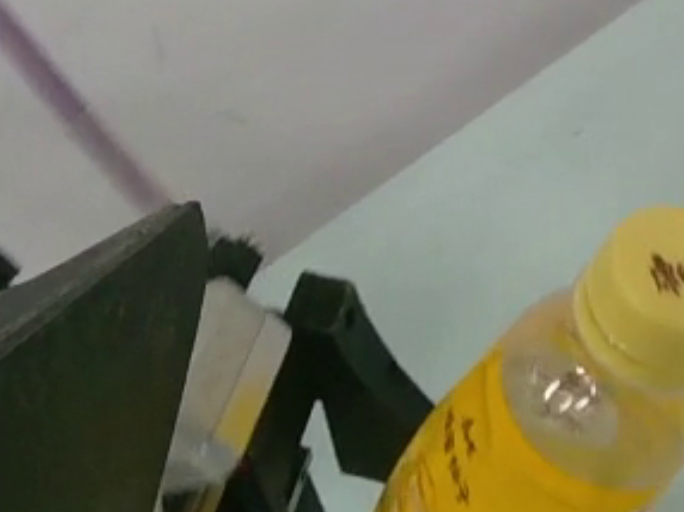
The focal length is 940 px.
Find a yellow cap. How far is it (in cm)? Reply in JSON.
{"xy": [658, 309], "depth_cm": 15.9}
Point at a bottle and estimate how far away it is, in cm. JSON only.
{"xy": [520, 496], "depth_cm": 19.4}
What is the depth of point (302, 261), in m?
0.85
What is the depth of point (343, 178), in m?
0.92
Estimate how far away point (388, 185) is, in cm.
87.7
